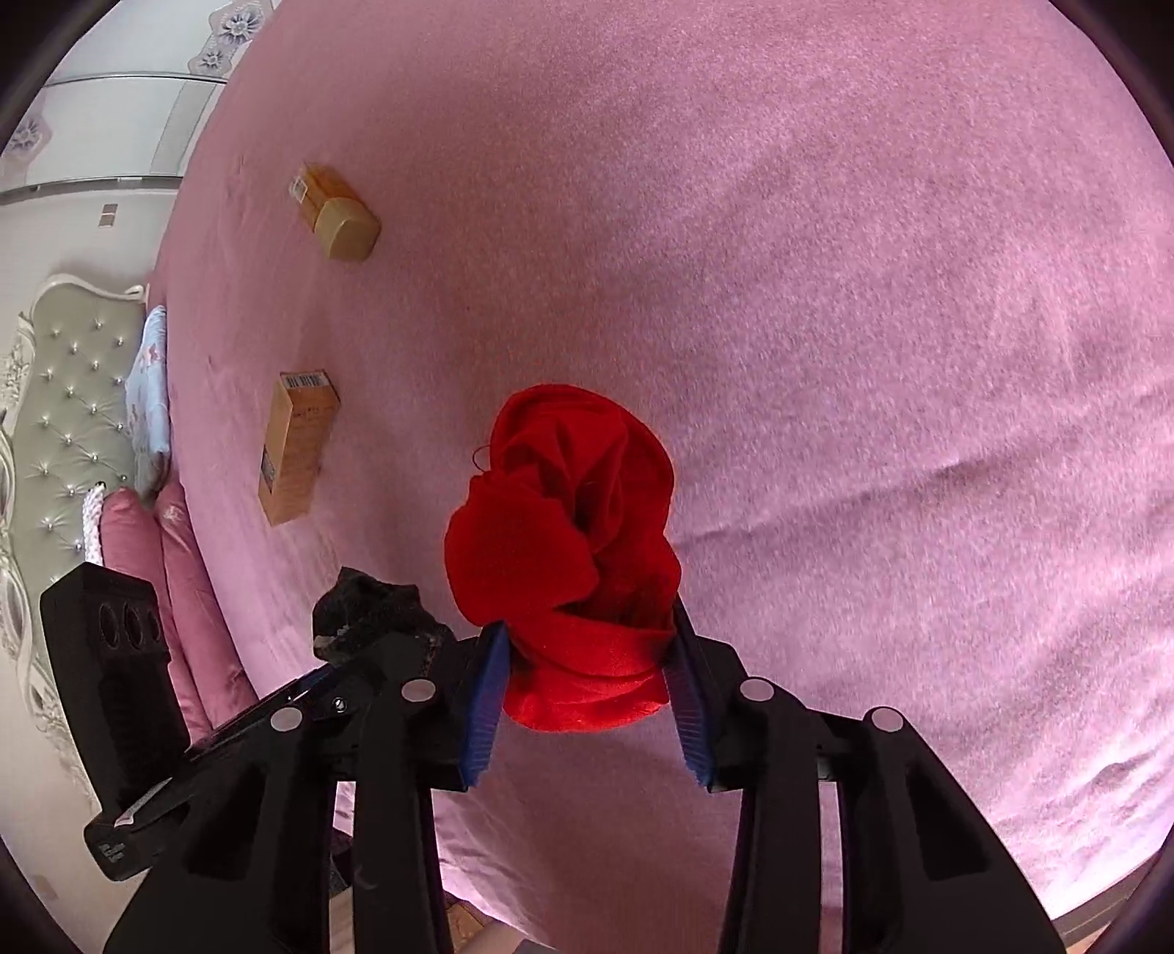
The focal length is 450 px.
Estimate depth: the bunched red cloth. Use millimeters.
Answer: About 97 millimeters from the camera.
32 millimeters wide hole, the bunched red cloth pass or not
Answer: No.
